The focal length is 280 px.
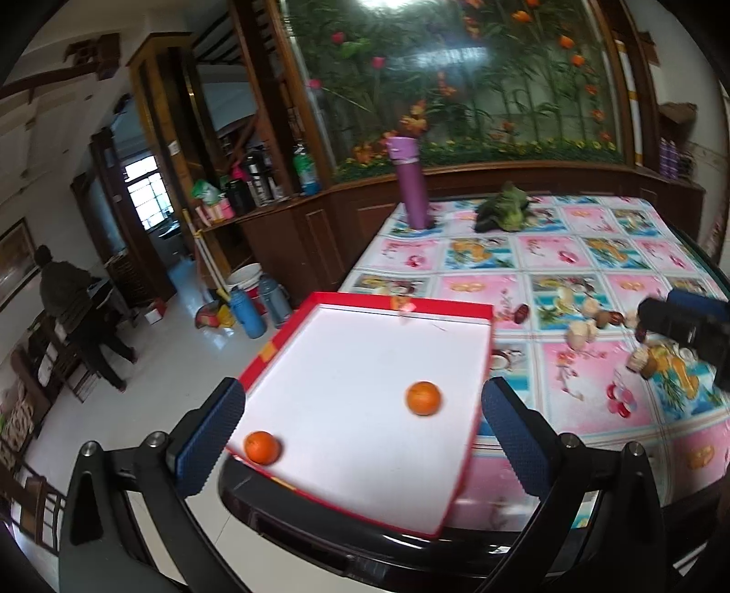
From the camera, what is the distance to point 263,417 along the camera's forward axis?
0.273 m

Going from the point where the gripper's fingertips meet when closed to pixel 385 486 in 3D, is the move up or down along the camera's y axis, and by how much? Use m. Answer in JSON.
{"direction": "down", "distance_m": 0.112}

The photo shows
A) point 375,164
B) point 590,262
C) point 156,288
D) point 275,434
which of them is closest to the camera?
point 275,434

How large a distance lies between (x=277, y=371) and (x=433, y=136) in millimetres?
1347

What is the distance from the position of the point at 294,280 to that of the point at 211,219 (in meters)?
0.752

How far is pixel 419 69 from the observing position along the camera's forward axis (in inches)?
38.56

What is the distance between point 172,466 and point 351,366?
0.258 meters

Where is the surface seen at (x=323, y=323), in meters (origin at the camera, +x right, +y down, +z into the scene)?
(-0.053, 0.032, 0.387)

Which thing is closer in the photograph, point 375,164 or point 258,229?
point 375,164

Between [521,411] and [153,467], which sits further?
[521,411]

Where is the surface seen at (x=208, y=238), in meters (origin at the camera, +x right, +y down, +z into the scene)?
(-1.128, -0.458, 1.805)

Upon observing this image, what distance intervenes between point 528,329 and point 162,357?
7.977 ft

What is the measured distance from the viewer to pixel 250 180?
160.0 cm

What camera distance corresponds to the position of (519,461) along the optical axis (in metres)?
0.068

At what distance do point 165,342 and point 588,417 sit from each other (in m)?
2.687

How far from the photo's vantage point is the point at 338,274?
1.720 m

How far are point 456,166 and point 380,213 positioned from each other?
47.9 cm

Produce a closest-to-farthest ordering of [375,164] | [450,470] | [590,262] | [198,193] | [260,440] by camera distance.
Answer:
[450,470], [260,440], [590,262], [375,164], [198,193]

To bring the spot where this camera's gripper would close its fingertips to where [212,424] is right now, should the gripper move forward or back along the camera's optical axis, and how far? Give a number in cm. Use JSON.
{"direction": "back", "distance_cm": 5.4}

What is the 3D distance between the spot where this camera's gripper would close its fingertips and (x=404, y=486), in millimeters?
126

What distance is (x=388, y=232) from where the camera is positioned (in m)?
0.615

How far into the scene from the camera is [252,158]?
1.558 m

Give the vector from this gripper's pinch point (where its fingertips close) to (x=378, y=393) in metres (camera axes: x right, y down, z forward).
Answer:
(0.016, 0.058, 0.137)

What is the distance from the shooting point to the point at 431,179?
1.250 meters

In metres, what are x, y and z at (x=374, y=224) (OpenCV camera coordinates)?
(0.070, -0.417, 1.501)

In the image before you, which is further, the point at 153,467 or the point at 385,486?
the point at 385,486

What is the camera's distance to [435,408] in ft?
0.723
